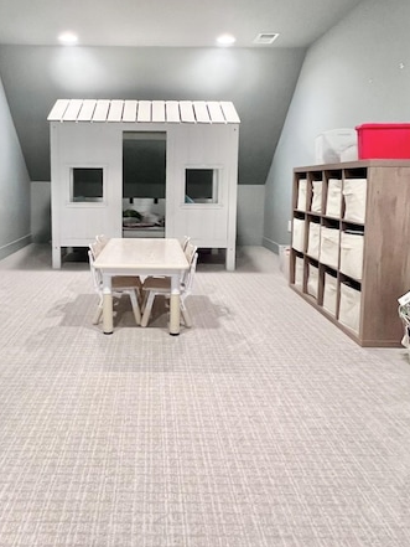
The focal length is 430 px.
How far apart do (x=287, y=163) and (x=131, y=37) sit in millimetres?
3098

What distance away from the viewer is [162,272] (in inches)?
132

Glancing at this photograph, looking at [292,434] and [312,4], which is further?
[312,4]

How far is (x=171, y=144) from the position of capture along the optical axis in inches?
234

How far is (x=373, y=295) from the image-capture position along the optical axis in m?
3.46

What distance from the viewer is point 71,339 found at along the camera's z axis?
3326 millimetres

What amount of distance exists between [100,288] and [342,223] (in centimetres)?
209

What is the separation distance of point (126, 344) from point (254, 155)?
5281mm

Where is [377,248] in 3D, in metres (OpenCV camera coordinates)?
(1.23, -0.22, 3.37)

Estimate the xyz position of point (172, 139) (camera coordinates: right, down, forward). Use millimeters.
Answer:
(-484, -1949, 5935)

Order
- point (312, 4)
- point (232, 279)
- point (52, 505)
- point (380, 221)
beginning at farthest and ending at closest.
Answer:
point (232, 279), point (312, 4), point (380, 221), point (52, 505)

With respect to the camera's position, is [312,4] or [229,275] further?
[229,275]

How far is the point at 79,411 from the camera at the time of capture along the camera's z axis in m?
2.34

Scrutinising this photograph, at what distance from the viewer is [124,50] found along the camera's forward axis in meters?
5.73

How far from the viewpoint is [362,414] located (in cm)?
256

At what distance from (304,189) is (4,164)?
14.4 feet

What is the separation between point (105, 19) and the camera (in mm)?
4612

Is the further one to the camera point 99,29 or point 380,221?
point 99,29

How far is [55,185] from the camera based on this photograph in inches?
226

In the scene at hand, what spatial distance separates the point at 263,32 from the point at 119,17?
6.11 feet

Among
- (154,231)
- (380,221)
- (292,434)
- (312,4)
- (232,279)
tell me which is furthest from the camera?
(154,231)

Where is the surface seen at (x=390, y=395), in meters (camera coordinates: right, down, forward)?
(1.05, 0.67, 2.80)

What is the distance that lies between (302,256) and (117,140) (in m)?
2.97
